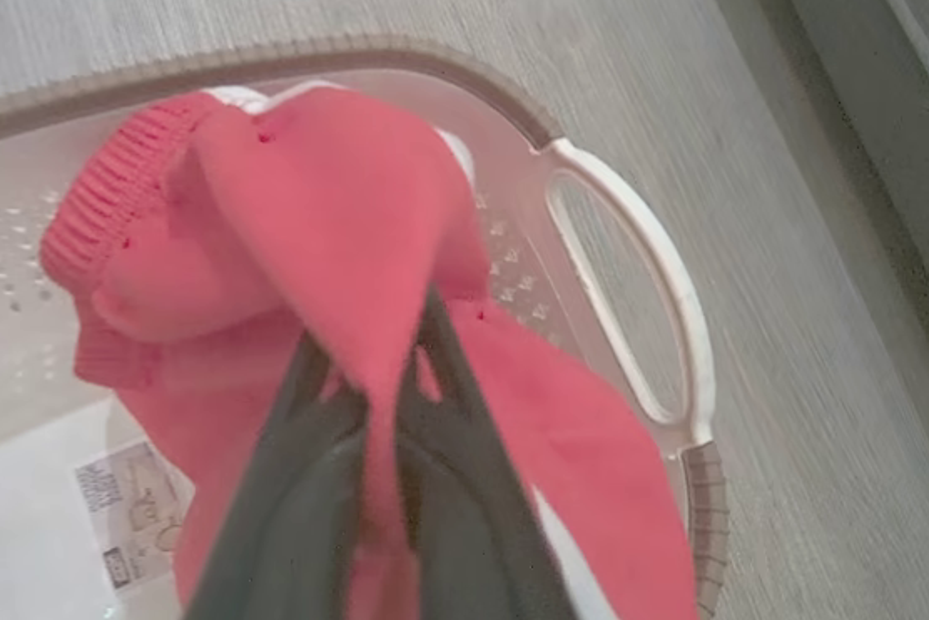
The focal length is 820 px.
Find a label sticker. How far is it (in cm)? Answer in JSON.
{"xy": [127, 498], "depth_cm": 35.0}
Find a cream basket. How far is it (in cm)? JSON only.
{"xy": [9, 114], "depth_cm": 24.0}
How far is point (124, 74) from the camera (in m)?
0.260
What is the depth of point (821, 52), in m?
0.518
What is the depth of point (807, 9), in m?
0.517
